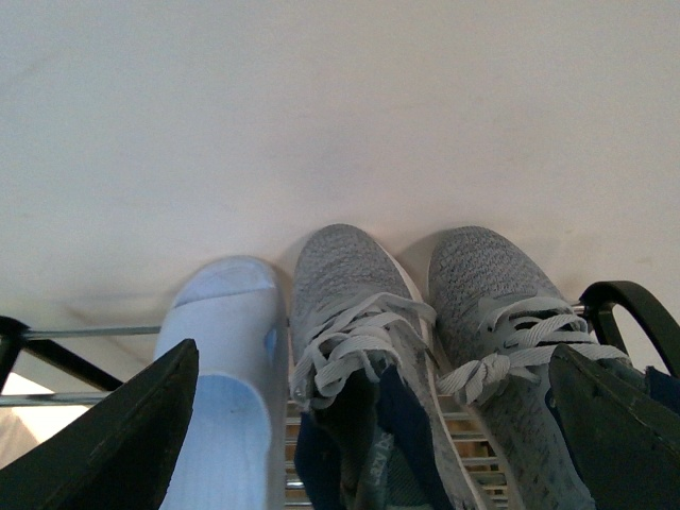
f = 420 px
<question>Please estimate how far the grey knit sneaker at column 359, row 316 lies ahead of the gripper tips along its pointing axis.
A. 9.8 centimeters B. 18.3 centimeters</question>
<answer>A. 9.8 centimeters</answer>
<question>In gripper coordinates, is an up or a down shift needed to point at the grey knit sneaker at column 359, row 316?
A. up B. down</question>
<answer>B. down</answer>
